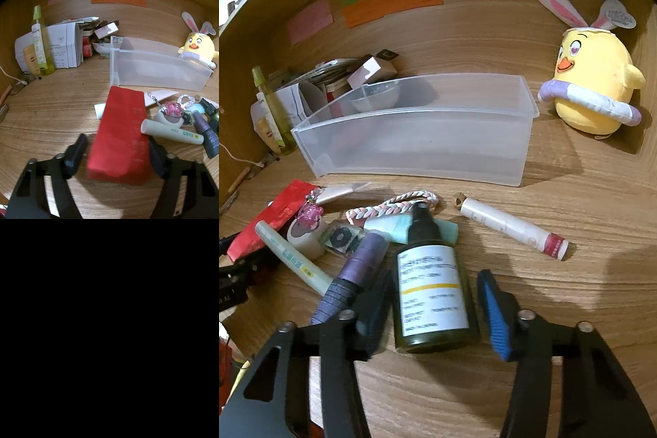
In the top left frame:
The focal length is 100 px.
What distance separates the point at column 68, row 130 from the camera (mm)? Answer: 136 mm
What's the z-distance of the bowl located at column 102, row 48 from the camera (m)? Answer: 0.287 m
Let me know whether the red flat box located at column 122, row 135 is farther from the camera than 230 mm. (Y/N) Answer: N
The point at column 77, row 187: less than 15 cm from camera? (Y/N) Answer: Y
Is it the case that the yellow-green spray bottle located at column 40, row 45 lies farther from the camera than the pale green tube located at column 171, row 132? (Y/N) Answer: Y
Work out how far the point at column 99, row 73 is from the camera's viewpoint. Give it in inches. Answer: 9.5 in
